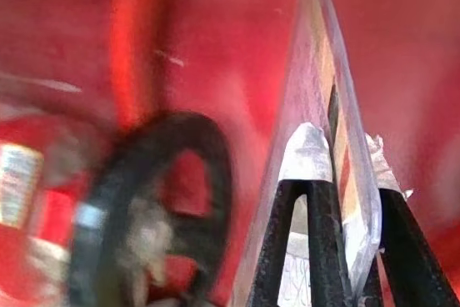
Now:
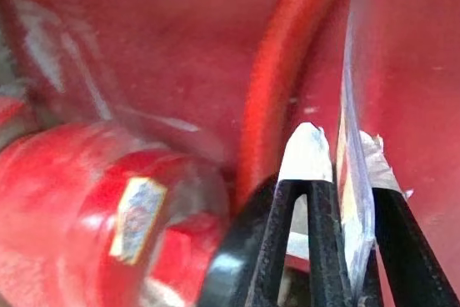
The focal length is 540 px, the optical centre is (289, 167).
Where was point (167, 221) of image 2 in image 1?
[45, 182]
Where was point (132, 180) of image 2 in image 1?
[3, 147]
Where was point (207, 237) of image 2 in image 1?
[90, 194]
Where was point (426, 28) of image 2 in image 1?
out of view
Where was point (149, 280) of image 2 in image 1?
[36, 241]
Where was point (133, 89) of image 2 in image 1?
[7, 55]
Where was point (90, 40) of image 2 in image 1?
out of view
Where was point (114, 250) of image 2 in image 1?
out of view
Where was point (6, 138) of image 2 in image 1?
out of view
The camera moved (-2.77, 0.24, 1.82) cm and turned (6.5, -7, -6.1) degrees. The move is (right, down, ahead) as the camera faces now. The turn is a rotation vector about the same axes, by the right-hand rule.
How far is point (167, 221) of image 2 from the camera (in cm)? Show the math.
In image 1: (45, 182)
Lens distortion: small
With the camera's turn undone = (45, 182) rotated by (-6.5, 7, 6.1) degrees = (116, 220)
Parallax in x = 116 - 167 = -51 px
Pixels from centre = 116 - 289 = -173 px
Depth = (focal length · move right - pixels from centre · move ahead) / parallax = (540 · (-2.77) - (-173) · 1.82) / (-51) = (-1495.8 - (-314.86)) / (-51) = -1180.94 / (-51) = 23.2 cm
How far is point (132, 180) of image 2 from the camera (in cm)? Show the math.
In image 1: (3, 147)
Lens distortion: small
With the camera's turn undone = (3, 147) rotated by (-6.5, 7, 6.1) degrees = (83, 182)
Parallax in x = 83 - 132 = -49 px
Pixels from centre = 83 - 289 = -206 px
Depth = (focal length · move right - pixels from centre · move ahead) / parallax = (540 · (-2.77) - (-206) · 1.82) / (-49) = (-1495.8 - (-374.92)) / (-49) = -1120.88 / (-49) = 22.9 cm
